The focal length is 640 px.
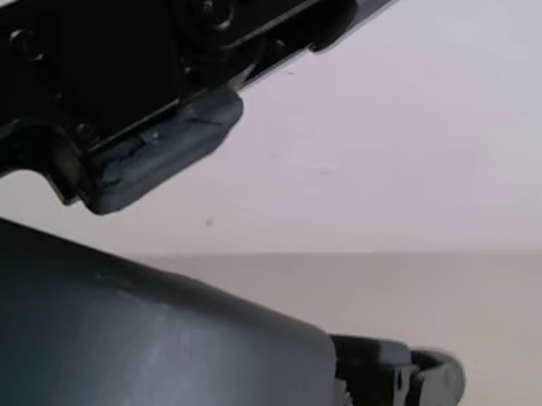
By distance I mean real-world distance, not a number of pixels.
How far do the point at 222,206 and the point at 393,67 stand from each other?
159 millimetres

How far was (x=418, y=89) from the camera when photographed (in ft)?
1.092

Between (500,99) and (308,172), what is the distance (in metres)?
0.120

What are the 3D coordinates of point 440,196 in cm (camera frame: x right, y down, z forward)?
(11.7, -0.5, 43.5)

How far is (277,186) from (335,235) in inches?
3.33

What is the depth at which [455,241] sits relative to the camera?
510mm

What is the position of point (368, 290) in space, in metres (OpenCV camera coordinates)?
(0.102, 0.092, 0.674)

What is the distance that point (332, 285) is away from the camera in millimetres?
675

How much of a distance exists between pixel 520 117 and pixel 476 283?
361 mm

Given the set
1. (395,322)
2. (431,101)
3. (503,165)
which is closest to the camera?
(431,101)

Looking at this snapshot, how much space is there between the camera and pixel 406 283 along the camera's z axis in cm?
68.0

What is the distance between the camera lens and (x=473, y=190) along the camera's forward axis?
1.419ft

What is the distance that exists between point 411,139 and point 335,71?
0.264ft

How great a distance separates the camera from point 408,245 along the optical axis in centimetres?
50.2

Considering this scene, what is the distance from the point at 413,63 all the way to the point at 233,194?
150 mm

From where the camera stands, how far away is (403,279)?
68.2 cm

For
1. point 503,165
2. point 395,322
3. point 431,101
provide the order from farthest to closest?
point 395,322, point 503,165, point 431,101

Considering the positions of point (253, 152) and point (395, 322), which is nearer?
point (253, 152)

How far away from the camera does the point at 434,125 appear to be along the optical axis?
0.362 meters

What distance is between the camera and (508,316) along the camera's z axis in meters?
0.675

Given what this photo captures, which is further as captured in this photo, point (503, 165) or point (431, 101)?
point (503, 165)

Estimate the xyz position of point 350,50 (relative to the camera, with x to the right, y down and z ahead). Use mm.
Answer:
(38, -73, 303)
